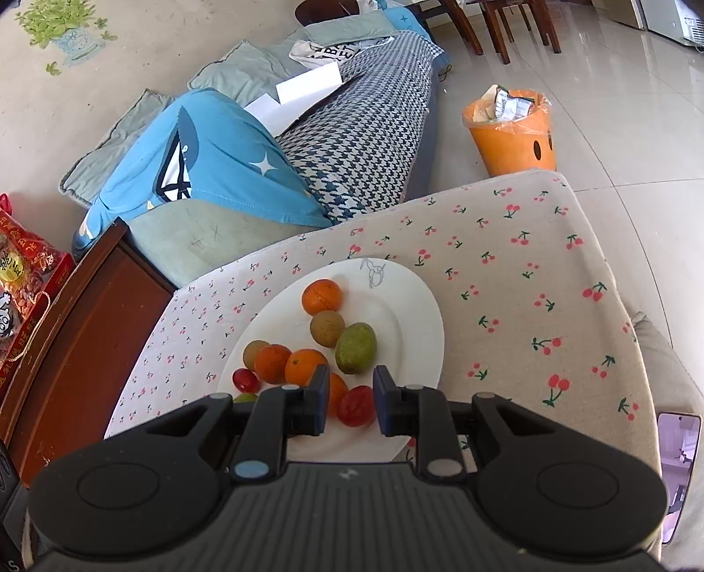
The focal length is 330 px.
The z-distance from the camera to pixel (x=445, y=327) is 0.210 meters.
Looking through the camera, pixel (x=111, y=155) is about 0.614 meters away.
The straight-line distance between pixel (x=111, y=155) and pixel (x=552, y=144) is 1.031 meters.
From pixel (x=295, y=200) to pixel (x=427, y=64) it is 1.312 meters.
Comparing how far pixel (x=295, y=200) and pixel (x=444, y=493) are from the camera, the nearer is pixel (x=444, y=493).
